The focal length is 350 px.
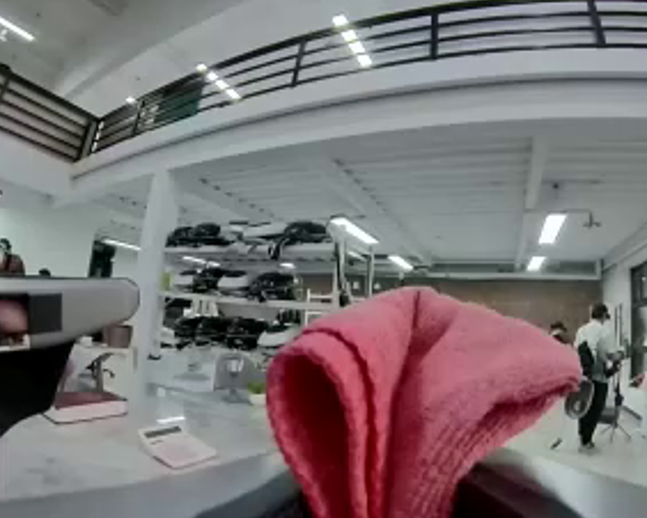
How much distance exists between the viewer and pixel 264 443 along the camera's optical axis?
0.814 meters

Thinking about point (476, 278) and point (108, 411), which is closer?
point (108, 411)

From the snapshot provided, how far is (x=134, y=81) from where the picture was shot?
18.463 feet

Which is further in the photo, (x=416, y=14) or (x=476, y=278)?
(x=476, y=278)

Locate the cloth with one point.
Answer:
[391, 452]

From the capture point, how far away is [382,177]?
11.682 ft

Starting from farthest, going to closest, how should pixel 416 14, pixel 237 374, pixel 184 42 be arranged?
1. pixel 184 42
2. pixel 416 14
3. pixel 237 374

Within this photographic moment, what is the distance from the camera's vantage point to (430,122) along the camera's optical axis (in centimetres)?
208.0

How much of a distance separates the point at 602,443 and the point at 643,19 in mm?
4465

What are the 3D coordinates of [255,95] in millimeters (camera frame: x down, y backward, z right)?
(-1572, -3214, -688)

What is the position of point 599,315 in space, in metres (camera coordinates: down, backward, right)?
(0.641, -3.094, 3.105)

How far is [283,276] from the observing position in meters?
2.775

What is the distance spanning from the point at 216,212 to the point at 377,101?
3.290m

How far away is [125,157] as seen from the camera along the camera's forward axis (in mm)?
3750

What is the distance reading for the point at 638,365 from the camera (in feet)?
14.345

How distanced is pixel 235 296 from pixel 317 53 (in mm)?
2272

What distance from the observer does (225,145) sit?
295.7 cm

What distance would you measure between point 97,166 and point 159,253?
6.141ft
